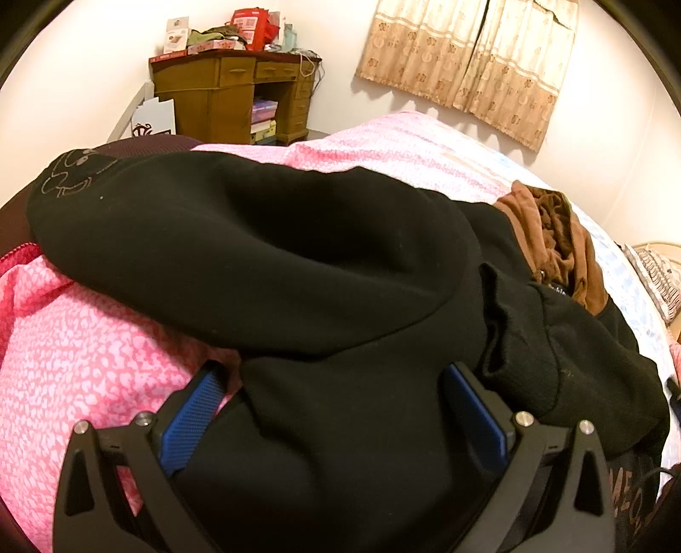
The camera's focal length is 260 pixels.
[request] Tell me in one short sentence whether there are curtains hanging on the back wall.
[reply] Yes, curtains are hanging on the back wall.
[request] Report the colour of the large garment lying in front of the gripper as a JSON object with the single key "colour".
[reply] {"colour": "black"}
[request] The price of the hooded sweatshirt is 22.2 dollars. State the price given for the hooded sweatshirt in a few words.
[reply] 22.2 dollars
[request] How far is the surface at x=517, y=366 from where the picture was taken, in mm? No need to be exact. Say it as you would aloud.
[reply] ninety millimetres
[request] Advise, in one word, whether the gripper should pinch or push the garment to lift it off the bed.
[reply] Pinch
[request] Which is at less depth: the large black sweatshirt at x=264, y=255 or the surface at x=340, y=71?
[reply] the large black sweatshirt at x=264, y=255
